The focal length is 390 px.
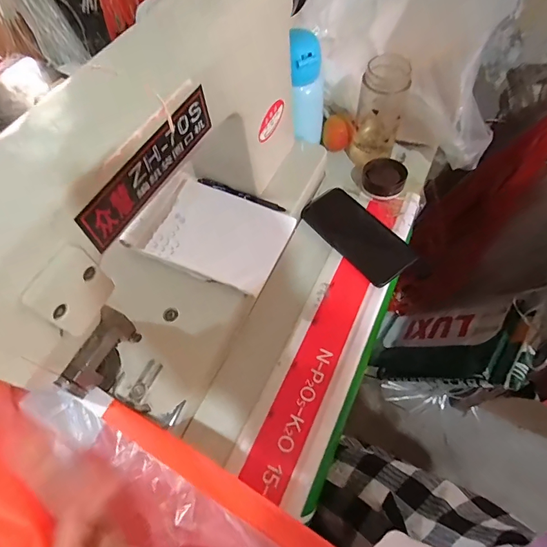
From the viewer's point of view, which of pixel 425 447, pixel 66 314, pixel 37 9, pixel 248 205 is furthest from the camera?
pixel 37 9

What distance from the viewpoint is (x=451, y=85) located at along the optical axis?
0.61 m

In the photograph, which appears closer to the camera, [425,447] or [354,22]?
[354,22]

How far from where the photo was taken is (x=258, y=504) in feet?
1.09

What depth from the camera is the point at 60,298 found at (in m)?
0.27

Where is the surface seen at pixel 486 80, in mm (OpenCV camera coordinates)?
(472, -428, 853)

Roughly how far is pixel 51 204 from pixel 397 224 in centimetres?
45.5

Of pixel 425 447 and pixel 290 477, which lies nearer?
pixel 290 477

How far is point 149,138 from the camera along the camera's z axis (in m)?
0.30

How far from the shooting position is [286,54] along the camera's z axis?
47.2cm

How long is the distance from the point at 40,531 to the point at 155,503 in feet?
0.32

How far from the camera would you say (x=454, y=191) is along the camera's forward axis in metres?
1.02

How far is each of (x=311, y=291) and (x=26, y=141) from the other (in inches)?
14.06

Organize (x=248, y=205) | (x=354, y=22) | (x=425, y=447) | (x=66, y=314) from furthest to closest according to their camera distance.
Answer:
1. (x=425, y=447)
2. (x=354, y=22)
3. (x=248, y=205)
4. (x=66, y=314)

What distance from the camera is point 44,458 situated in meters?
0.40

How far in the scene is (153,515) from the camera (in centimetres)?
37.2

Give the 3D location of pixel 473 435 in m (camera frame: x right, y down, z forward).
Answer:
(0.548, 0.443, 1.058)

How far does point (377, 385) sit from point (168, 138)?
985 millimetres

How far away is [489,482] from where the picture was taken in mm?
995

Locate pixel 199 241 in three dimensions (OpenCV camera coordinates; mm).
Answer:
(-97, -42, 505)

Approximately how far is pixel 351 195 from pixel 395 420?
734mm

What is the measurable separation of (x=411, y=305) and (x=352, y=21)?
82.0cm

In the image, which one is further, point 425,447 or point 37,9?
point 37,9
